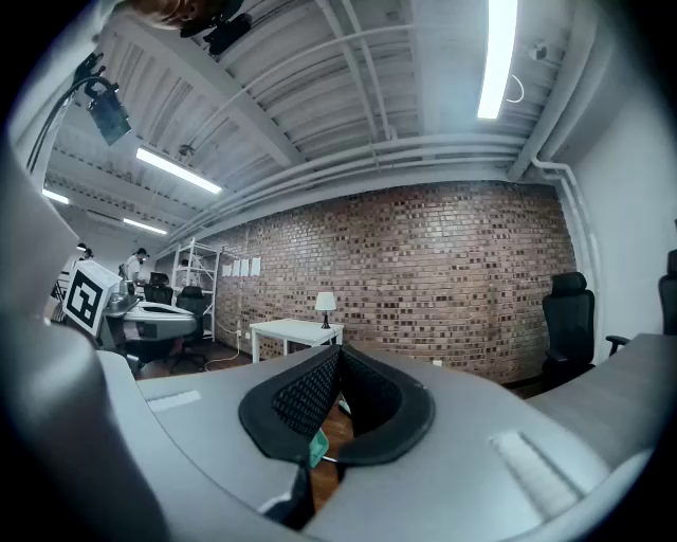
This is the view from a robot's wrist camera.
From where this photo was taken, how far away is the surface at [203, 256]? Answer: 296.6 cm, roughly.
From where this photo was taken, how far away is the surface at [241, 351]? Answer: 210.5 cm, roughly.
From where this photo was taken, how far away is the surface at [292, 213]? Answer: 219.3 cm, roughly.
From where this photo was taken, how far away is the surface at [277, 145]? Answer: 147.5 cm, roughly.
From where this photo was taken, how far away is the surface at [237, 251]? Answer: 252.5 cm, roughly.
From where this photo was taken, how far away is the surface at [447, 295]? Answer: 133.0 cm, roughly.
